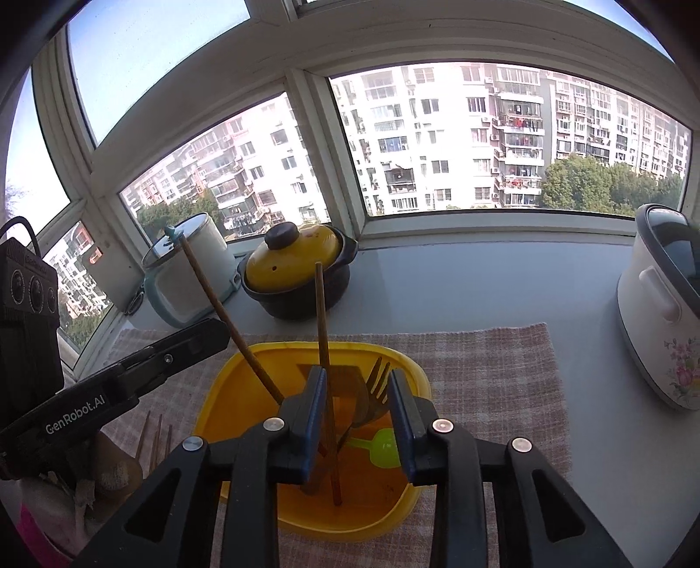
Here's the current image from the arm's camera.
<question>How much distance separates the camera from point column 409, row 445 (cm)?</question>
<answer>7.3cm, roughly.</answer>
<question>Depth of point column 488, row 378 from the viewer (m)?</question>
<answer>I'd say 0.258m.</answer>
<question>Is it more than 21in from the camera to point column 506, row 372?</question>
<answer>no</answer>
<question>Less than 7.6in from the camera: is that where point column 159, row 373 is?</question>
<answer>yes</answer>
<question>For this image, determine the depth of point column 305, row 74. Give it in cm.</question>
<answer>28.4cm or so.</answer>
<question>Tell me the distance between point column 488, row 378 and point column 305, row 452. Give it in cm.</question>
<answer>Estimated: 25.0cm.</answer>
